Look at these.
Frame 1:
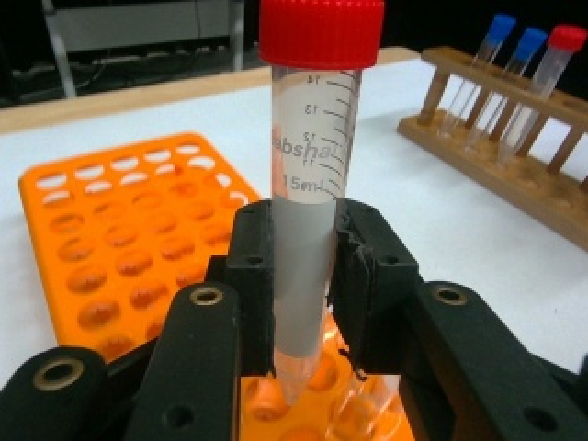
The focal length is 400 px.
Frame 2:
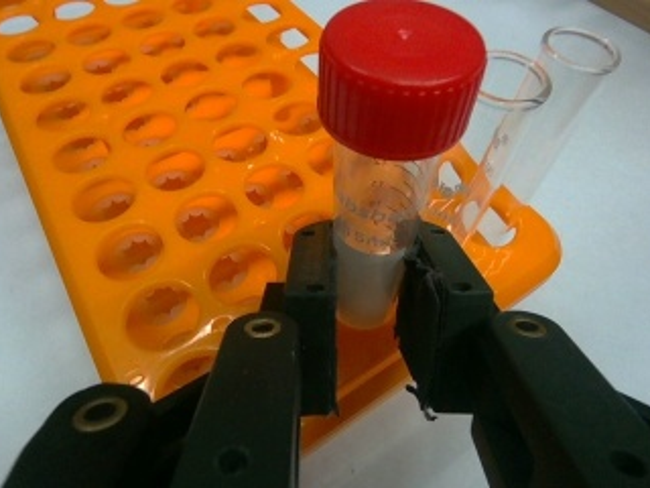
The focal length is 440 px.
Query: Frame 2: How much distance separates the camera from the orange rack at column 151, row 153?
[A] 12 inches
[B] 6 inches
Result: B
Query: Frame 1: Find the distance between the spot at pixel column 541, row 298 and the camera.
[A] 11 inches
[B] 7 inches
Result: A
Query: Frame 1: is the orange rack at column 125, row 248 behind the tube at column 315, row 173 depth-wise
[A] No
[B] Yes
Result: B
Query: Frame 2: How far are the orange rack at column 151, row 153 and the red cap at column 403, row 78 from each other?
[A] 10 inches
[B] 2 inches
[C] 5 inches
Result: C
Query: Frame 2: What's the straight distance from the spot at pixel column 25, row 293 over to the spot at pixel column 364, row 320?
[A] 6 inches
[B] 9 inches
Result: A
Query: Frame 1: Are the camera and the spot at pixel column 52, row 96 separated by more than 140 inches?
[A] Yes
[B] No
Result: B
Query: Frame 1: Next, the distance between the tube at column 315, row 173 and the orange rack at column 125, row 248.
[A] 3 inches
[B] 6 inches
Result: B
